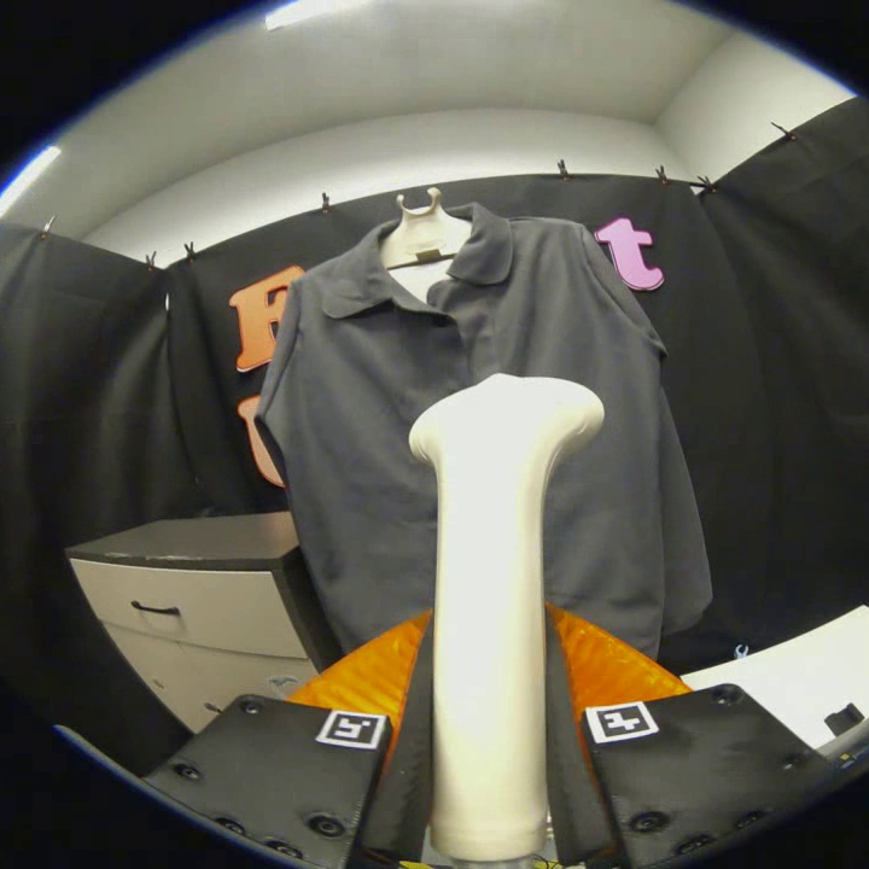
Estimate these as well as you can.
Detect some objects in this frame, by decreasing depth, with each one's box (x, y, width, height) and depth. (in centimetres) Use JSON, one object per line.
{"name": "orange letter", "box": [229, 266, 75, 106], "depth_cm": 100.5}
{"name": "dark gray shirt", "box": [256, 204, 455, 451], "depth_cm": 40.8}
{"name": "white drawer cabinet", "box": [66, 513, 276, 220], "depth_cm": 39.6}

